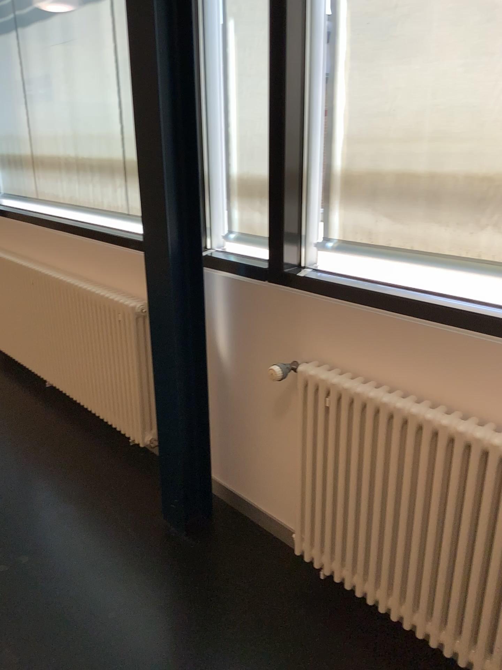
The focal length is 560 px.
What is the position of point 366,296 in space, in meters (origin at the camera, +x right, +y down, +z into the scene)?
(0.37, -0.10, 1.77)

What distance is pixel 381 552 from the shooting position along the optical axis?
1780mm

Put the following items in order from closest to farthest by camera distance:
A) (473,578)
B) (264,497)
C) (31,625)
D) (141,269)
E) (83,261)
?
(473,578) → (31,625) → (264,497) → (141,269) → (83,261)

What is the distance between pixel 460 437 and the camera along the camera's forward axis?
1474 mm

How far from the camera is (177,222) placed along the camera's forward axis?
2.00m

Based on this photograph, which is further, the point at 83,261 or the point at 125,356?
the point at 83,261

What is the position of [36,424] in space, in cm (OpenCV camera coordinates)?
(-125, 56, 326)

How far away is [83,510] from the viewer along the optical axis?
8.16ft

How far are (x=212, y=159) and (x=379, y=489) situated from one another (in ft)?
4.05

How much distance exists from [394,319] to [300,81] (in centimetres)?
83

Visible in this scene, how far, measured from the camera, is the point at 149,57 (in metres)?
1.80

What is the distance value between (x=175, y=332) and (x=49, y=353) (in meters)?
1.87

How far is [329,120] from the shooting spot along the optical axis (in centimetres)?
184

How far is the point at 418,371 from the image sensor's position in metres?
1.65

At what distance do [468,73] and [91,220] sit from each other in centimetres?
221

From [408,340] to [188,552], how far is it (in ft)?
4.12

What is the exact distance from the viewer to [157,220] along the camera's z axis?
199 centimetres

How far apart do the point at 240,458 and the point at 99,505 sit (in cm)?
68

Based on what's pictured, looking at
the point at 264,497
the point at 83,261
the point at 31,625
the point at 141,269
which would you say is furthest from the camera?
the point at 83,261

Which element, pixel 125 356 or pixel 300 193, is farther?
pixel 125 356

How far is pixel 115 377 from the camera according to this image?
3.00 meters

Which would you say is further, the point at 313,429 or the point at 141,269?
the point at 141,269

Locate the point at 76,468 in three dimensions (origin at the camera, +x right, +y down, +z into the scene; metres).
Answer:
(-0.87, 0.71, 2.80)
